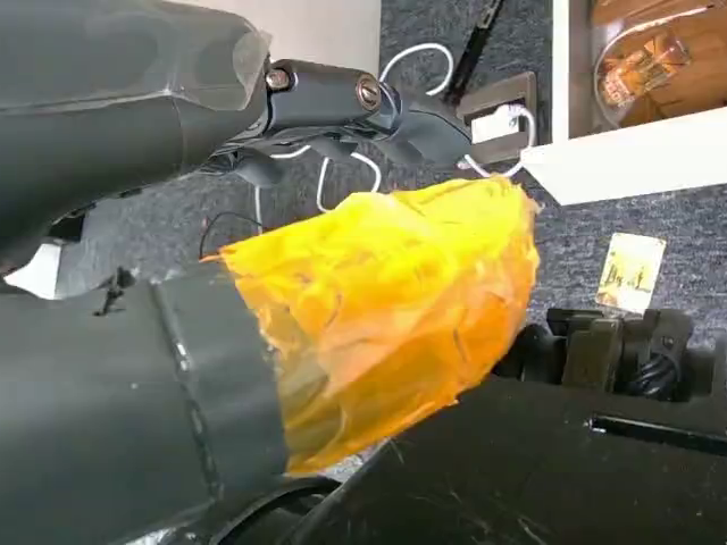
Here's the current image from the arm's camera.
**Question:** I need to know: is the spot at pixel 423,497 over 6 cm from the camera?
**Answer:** Yes.

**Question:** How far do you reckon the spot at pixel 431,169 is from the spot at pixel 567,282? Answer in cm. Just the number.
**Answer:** 27.1

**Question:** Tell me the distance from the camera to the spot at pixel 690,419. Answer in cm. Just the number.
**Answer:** 14.3

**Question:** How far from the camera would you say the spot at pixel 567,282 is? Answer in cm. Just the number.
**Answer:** 62.0

